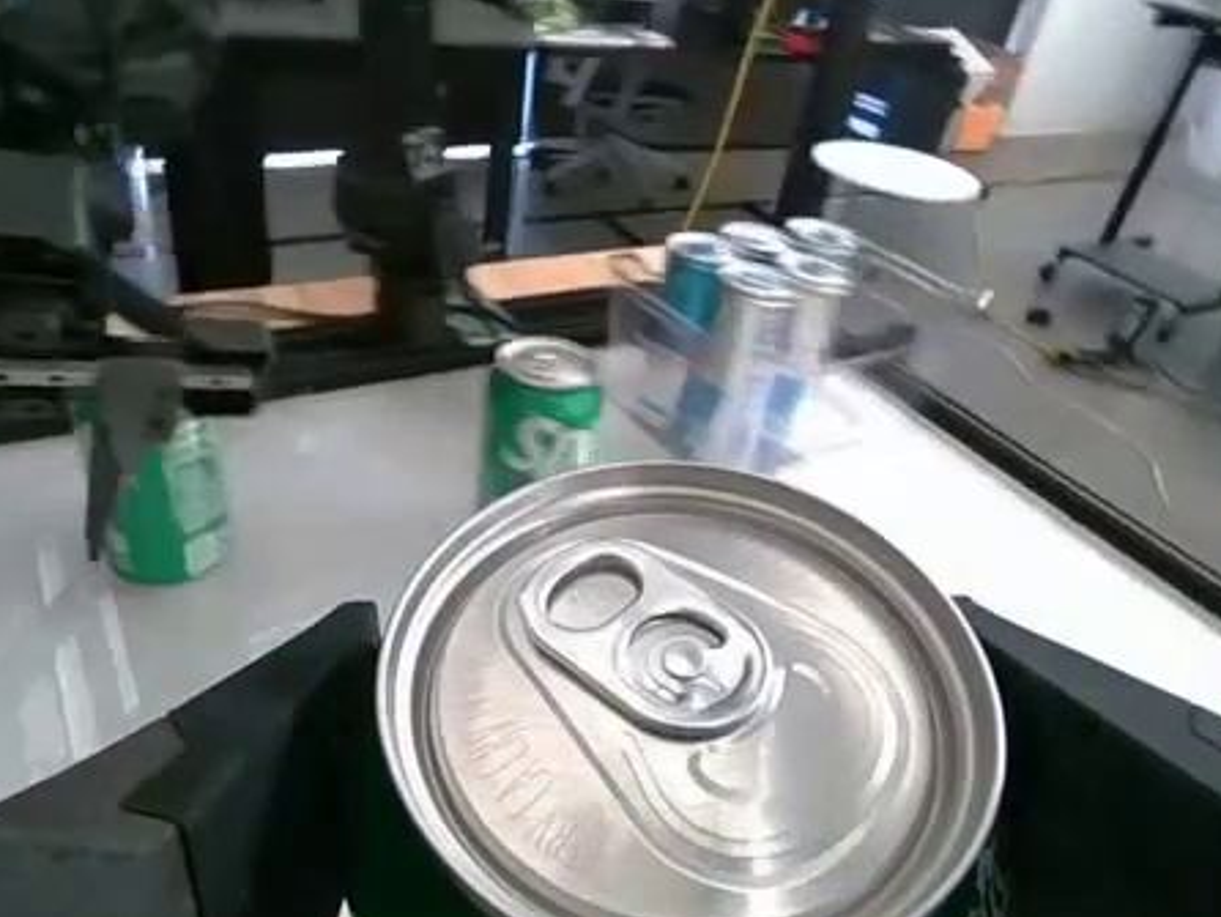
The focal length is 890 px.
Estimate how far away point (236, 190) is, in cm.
108.9
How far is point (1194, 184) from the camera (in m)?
3.395
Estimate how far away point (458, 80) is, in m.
1.186
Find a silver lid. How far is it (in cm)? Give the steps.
Location: (693, 732)
Opposite edges: (381, 719), (1000, 719)
Size in the image = 1000 - 381 = 619 px
Real size ≈ 6.0 cm
Depth = focal length × real size / size in the image = 890 × 6.0 / 619 = 8.6 cm
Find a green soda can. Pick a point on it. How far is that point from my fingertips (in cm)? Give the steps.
Where the fingertips would meet: at (659, 638), depth ≈ 10.9 cm
Green soda can: at (546, 392), depth ≈ 46.5 cm
Forward = object depth - fingertip depth = 46.5 - 10.9 = 35.6 cm
Right of the fingertips ≈ -2.4 cm
Down from the fingertips ≈ -6.8 cm
Total distance = √(forward² + right² + down²) = √(35.6² + (-2.4)² + (-6.8)²) = 36.3 cm
